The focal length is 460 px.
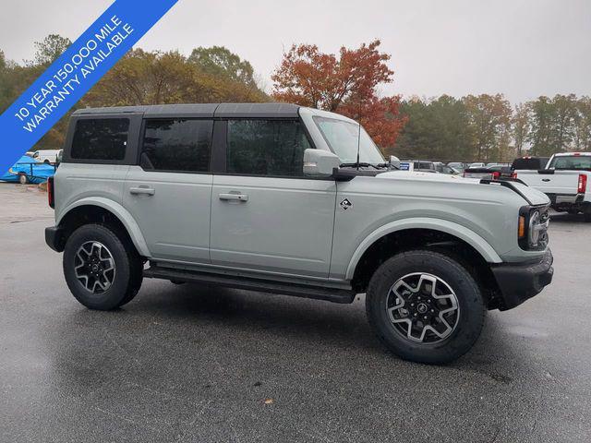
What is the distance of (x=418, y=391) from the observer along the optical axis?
3166 mm

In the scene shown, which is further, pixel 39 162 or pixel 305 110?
pixel 39 162

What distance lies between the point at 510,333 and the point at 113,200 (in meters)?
4.06

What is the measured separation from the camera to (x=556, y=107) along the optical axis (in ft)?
216

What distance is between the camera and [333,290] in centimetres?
386

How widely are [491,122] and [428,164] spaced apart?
48807 millimetres

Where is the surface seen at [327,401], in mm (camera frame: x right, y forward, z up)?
(208, 3000, -1178)

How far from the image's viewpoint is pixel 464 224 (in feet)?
11.3

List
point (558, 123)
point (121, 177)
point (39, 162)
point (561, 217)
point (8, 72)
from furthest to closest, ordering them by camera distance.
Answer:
1. point (558, 123)
2. point (8, 72)
3. point (39, 162)
4. point (561, 217)
5. point (121, 177)

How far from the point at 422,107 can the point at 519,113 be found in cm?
1882

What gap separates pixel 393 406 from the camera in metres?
2.96

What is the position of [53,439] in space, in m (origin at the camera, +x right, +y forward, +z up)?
(-1.34, 2.54, -1.21)

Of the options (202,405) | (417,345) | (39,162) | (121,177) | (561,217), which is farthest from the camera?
(39,162)

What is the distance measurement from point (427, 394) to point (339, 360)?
759 millimetres

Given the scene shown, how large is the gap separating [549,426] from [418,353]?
39.8 inches

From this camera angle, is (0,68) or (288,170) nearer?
(288,170)

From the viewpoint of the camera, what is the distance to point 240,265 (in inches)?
165

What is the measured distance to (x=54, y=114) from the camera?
20.7m

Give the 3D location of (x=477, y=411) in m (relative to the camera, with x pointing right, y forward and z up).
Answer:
(1.16, 2.91, -1.20)

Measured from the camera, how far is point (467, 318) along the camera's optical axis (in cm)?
343

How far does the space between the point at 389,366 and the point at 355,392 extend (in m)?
0.52

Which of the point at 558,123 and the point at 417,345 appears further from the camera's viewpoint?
the point at 558,123

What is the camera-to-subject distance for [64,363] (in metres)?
3.52
